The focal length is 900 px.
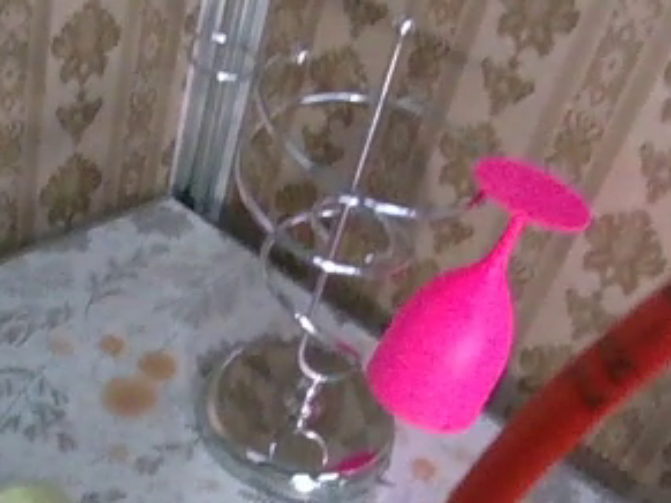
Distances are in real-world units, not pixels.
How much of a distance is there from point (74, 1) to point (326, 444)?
14.90 inches

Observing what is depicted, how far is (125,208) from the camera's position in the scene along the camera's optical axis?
2.837 ft

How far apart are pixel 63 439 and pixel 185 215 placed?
0.30 meters

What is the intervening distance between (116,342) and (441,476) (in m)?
0.26

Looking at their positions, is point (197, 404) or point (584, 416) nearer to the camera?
point (584, 416)

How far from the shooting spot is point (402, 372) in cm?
57.7

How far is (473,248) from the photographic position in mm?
764

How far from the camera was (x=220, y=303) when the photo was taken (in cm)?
75.4

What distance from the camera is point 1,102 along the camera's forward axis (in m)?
0.68

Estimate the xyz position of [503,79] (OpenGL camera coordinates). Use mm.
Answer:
(130, 132, -698)

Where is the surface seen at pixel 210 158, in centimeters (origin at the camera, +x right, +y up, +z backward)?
(-12.1, 9.0, -89.0)

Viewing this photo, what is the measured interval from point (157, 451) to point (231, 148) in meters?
0.36

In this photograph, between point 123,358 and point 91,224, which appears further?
point 91,224

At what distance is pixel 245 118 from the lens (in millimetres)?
866

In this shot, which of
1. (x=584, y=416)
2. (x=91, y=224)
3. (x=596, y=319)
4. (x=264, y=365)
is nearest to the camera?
(x=584, y=416)

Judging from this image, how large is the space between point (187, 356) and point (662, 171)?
1.247ft

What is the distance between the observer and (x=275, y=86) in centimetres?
83.3

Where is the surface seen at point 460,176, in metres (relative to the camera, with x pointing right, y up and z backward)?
(0.104, 0.061, -0.748)

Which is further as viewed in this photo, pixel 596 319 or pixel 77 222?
pixel 77 222

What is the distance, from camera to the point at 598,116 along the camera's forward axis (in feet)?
2.18

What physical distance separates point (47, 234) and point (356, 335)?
0.936ft

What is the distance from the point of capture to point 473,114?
28.45 inches

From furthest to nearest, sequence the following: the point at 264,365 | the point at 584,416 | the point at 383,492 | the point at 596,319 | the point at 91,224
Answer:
the point at 91,224, the point at 596,319, the point at 264,365, the point at 383,492, the point at 584,416
